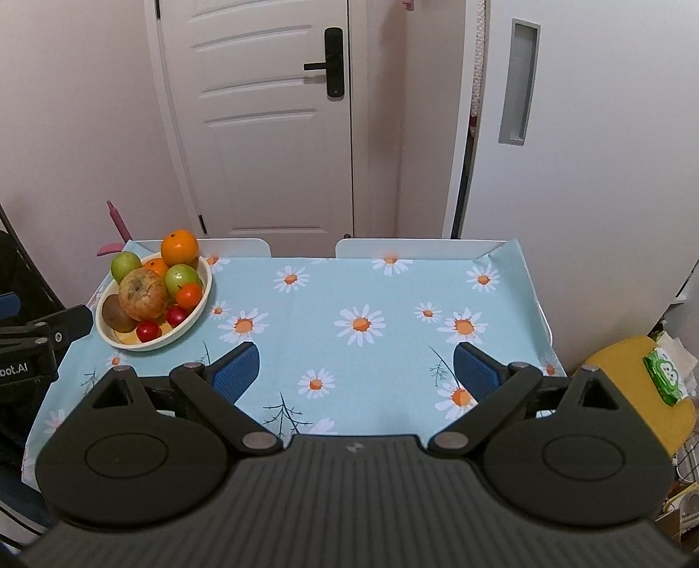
Q1. Tell me if point (247,29) is farther away than point (596,273).
A1. Yep.

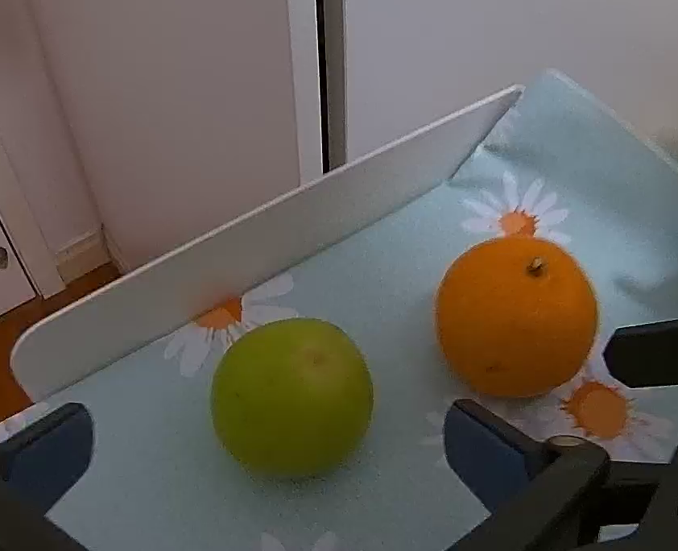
Q2. Tell me if point (10,405) is farther away than point (100,78).
A2. Yep.

